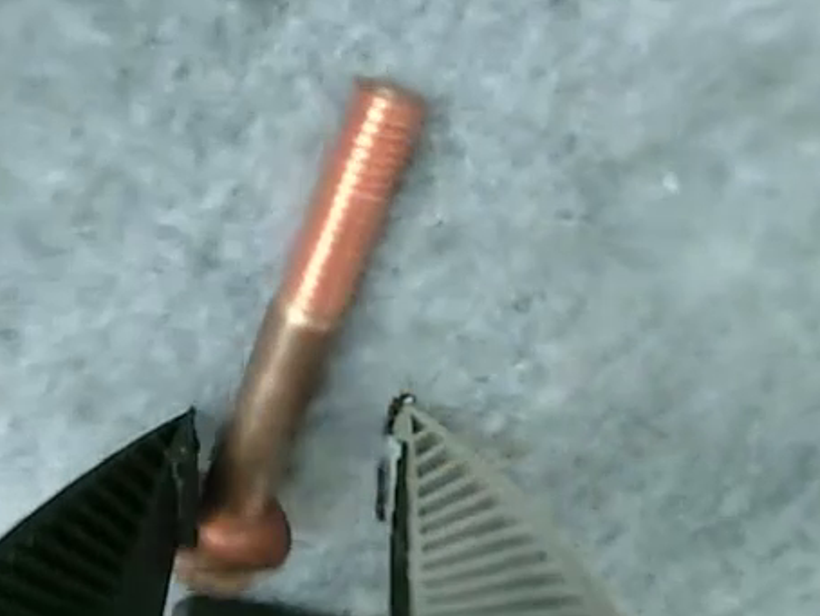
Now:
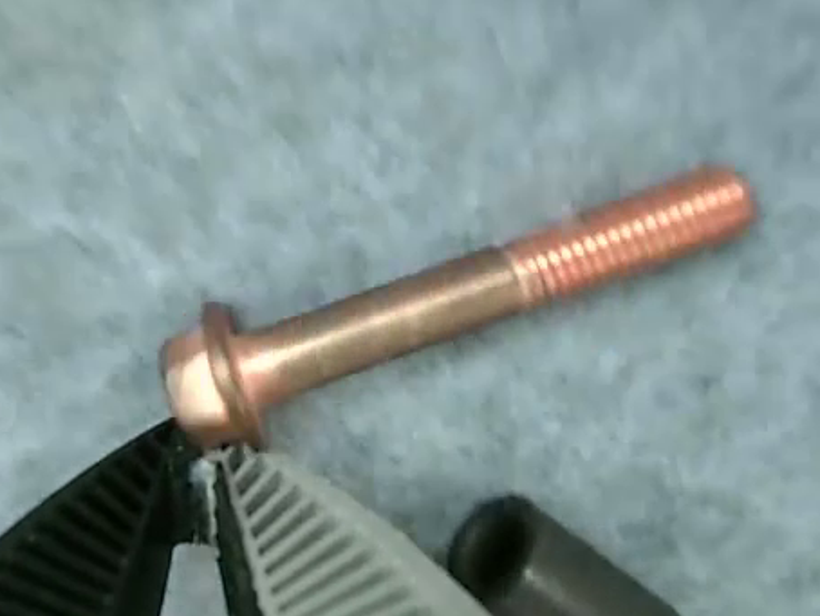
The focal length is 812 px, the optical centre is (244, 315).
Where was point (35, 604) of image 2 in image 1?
on the gripper
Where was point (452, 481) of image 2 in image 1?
hidden
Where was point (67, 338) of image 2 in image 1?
out of view
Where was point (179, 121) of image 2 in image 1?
out of view
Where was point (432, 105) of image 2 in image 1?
out of view
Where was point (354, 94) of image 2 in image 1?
out of view
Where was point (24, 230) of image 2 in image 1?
out of view
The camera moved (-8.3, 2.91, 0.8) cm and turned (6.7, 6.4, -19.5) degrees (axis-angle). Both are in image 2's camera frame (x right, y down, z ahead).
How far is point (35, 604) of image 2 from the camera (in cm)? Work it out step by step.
Same point in image 1: it moves with the camera, so can't triangulate
Depth by eye ≈ 9.0 cm
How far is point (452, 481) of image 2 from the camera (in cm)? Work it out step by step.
Same point in image 1: hidden, so can't triangulate
Depth by eye ≈ 12.5 cm
